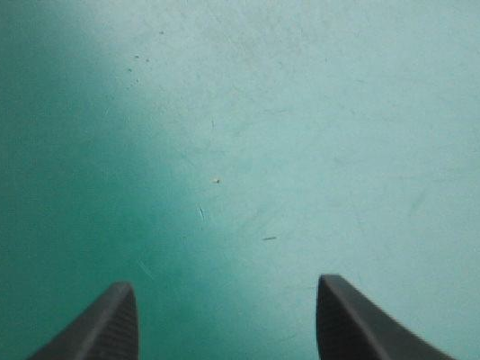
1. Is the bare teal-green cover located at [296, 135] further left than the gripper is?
No.
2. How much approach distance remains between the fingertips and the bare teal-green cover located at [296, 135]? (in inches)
8.5 inches.
